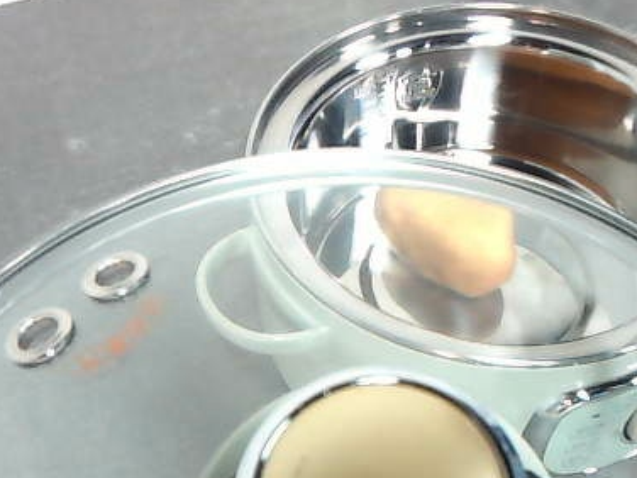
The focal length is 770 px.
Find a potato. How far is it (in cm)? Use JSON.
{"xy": [458, 239], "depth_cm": 40.2}
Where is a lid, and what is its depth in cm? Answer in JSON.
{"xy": [61, 414], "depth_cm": 43.4}
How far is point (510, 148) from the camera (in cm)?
46.5
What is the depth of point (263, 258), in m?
0.35
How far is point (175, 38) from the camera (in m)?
0.64
